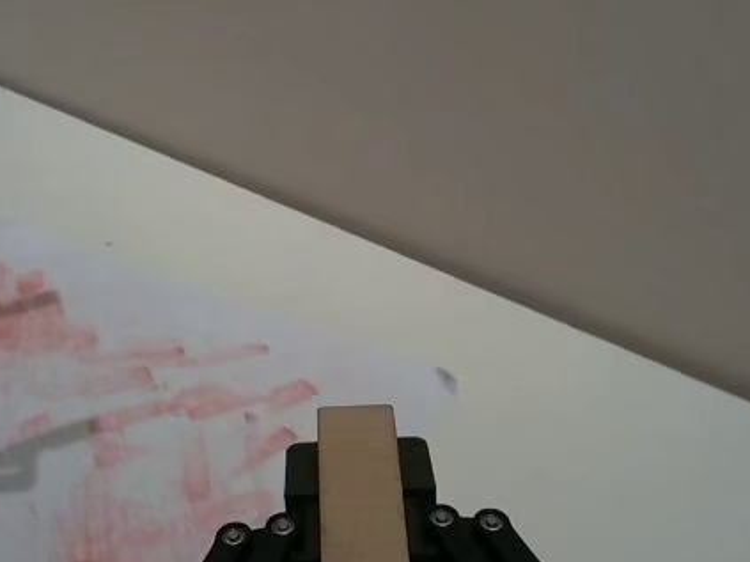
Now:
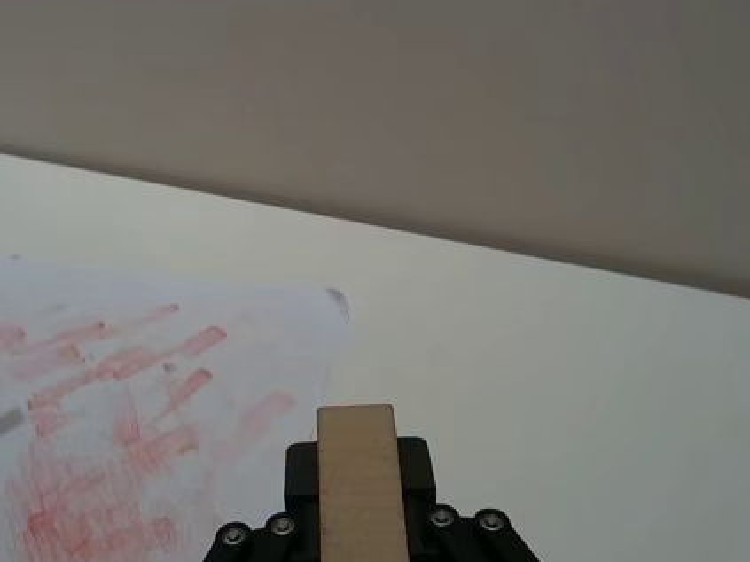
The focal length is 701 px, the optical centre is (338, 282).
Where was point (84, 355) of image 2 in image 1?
[158, 381]
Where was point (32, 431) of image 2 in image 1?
[90, 460]
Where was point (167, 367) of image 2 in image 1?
[248, 417]
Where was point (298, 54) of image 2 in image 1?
[458, 105]
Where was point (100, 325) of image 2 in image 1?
[179, 350]
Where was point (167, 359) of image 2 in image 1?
[249, 407]
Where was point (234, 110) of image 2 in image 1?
[366, 147]
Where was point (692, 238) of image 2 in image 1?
out of view
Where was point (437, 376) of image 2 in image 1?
[548, 497]
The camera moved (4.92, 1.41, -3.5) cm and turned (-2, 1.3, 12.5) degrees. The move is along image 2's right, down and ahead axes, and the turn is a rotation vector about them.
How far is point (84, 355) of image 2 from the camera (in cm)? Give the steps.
Same point in image 1: (158, 381)
Lens distortion: small
Without the rotation = (158, 381) rotated by (2, -1.3, -12.5) degrees = (165, 395)
Disparity in x = 165 - 84 = 81 px
Pixels from centre = 165 - 338 = -173 px
Depth = (focal length * move right - pixels from centre * move ahead) / disparity = (701 * 4.92 - (-173) * (-3.5)) / 81 = (3448.92 - 605.5) / 81 = 2843.42 / 81 = 35.1 cm
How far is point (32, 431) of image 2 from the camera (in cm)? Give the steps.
Same point in image 1: (90, 460)
Lens distortion: small
Without the rotation = (90, 460) rotated by (2, -1.3, -12.5) degrees = (116, 486)
Disparity in x = 116 - 32 = 84 px
Pixels from centre = 116 - 338 = -222 px
Depth = (focal length * move right - pixels from centre * move ahead) / disparity = (701 * 4.92 - (-222) * (-3.5)) / 84 = (3448.92 - 777) / 84 = 2671.92 / 84 = 31.8 cm
